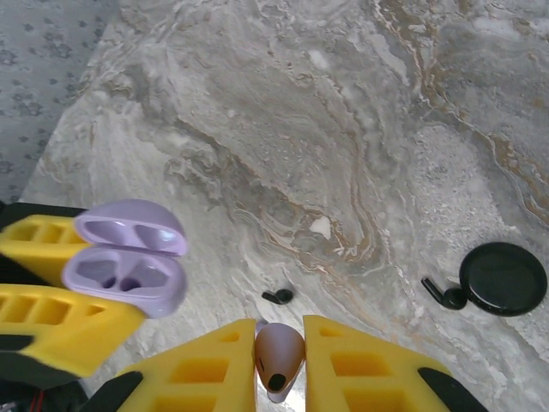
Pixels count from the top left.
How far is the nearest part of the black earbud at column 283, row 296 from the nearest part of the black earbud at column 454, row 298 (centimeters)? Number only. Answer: 10.9
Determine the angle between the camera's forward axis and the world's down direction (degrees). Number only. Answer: 31
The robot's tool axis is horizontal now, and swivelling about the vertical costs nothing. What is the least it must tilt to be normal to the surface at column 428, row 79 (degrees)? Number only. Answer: 90
